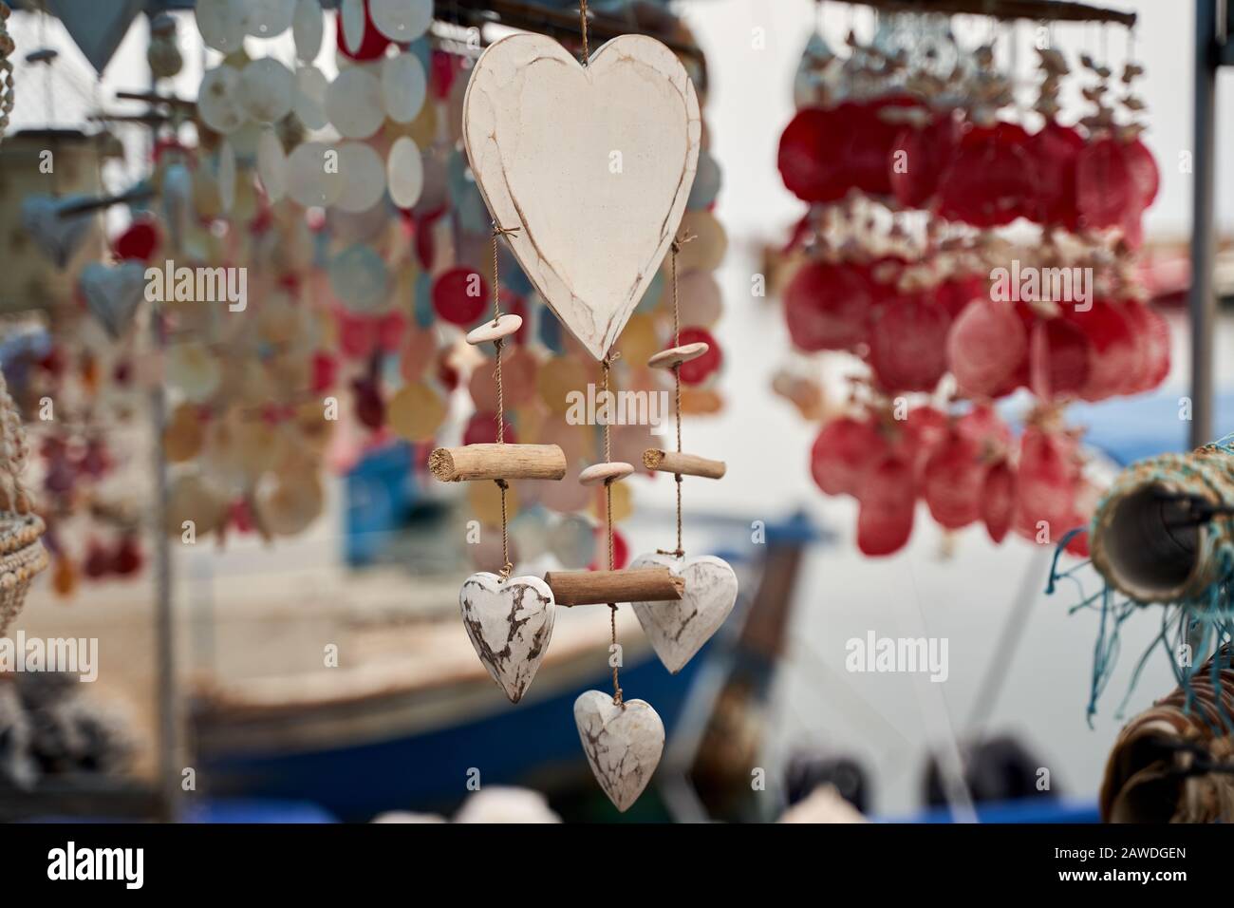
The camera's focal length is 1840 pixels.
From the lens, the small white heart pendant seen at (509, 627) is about 828 millimetres away.
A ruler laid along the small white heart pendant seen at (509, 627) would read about 56 millimetres.
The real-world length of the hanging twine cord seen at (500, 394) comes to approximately 165 millimetres.
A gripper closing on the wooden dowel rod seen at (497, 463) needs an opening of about 15 millimetres.
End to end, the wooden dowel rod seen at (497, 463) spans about 62 millimetres.
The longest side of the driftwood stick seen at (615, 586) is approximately 62 millimetres.
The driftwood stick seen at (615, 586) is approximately 14 millimetres in width.
